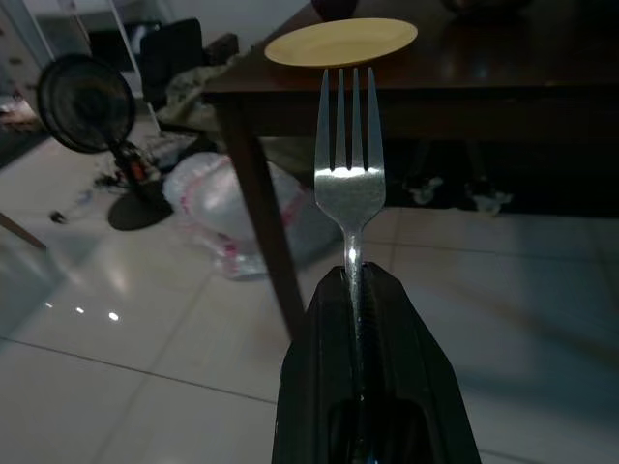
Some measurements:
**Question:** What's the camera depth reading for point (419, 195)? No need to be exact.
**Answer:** ~1.29 metres

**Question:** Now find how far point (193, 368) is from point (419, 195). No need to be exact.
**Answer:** ~0.85 metres

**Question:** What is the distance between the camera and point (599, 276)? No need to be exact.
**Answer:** ~1.01 metres

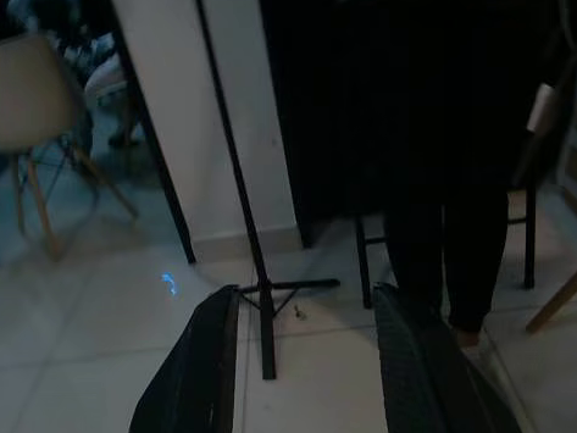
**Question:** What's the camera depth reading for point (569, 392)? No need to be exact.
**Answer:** ~1.03 metres

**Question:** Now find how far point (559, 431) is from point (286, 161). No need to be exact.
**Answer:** ~0.85 metres

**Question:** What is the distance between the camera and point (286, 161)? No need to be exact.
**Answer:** ~1.34 metres

